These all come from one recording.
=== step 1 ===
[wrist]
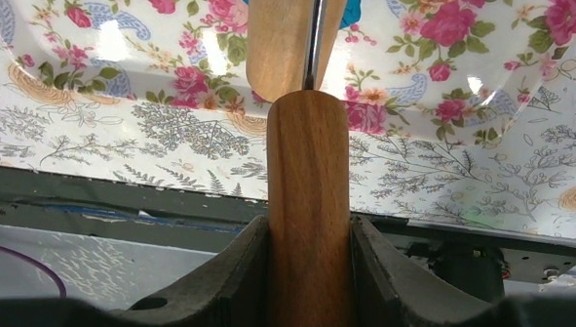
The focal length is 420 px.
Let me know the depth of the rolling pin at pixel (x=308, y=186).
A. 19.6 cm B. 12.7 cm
B. 12.7 cm
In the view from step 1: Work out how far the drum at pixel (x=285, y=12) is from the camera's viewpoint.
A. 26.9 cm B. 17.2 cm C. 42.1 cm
B. 17.2 cm
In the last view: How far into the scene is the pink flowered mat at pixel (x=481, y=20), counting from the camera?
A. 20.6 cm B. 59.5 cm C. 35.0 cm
A. 20.6 cm
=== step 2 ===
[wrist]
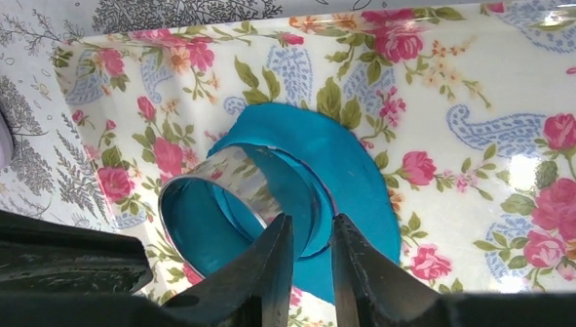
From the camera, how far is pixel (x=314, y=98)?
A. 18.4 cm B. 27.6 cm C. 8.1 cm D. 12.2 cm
A. 18.4 cm
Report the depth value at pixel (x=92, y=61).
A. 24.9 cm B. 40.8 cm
A. 24.9 cm
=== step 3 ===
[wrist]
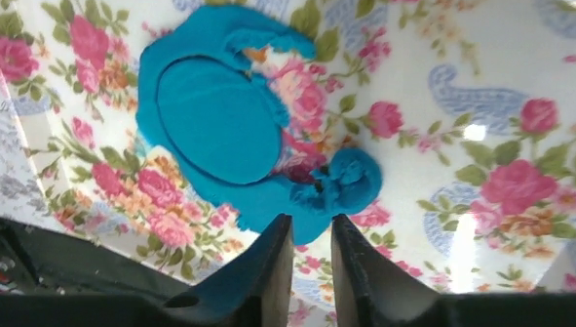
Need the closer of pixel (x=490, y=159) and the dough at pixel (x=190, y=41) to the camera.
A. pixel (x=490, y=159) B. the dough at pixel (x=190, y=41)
A. pixel (x=490, y=159)
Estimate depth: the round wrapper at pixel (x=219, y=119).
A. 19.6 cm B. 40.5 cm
A. 19.6 cm
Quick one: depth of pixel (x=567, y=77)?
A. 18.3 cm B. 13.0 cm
B. 13.0 cm
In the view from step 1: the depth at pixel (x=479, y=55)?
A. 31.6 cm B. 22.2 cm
B. 22.2 cm
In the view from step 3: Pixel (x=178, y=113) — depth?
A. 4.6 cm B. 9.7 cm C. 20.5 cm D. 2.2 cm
C. 20.5 cm
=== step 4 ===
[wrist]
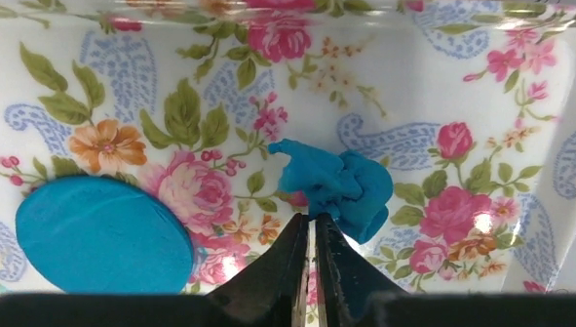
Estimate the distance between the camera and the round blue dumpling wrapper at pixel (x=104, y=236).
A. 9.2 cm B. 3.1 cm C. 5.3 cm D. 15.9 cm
D. 15.9 cm
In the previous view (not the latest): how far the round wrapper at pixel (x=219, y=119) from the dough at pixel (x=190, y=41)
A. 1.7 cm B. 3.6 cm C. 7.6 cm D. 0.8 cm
B. 3.6 cm
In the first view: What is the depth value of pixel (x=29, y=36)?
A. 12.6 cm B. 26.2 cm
B. 26.2 cm
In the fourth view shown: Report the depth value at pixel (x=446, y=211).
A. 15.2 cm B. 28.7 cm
A. 15.2 cm
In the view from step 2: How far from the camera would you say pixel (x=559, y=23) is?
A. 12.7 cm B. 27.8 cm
A. 12.7 cm
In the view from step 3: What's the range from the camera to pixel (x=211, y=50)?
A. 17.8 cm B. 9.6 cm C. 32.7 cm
A. 17.8 cm
